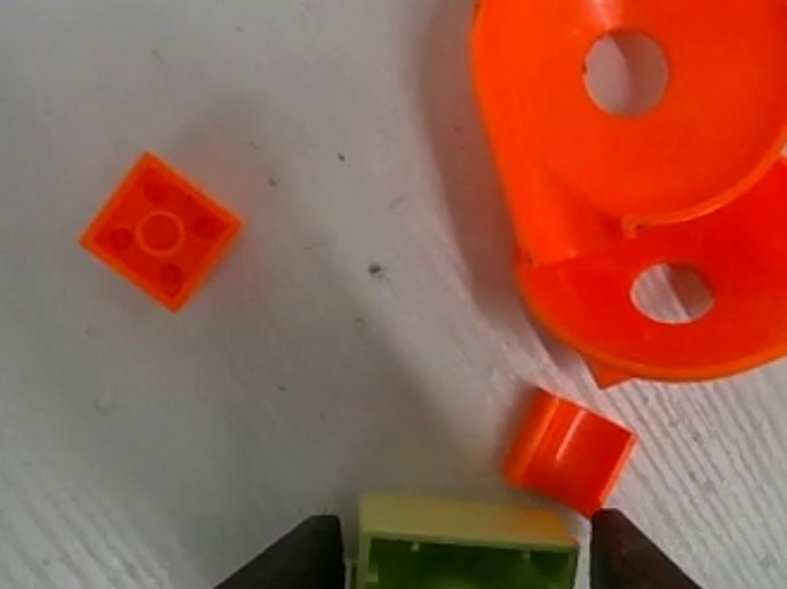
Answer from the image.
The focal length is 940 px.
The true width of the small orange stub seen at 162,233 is 16 mm.
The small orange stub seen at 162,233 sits 128 mm from the camera.
